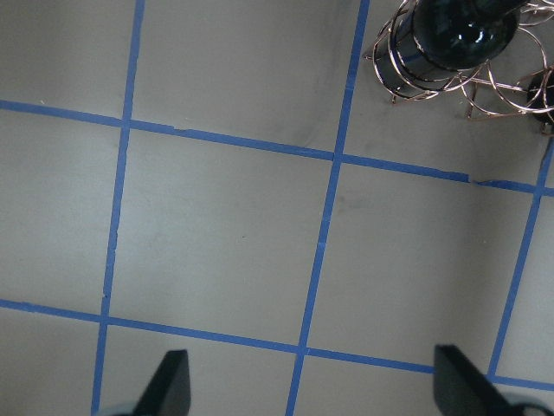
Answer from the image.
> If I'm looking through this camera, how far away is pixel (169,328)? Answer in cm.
49.1 cm
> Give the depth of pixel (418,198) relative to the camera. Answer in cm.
46.5 cm
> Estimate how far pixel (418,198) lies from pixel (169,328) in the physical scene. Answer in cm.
33.8 cm
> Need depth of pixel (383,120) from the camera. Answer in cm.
45.3 cm
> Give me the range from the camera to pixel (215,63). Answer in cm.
44.6 cm
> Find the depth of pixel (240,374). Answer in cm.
49.9 cm
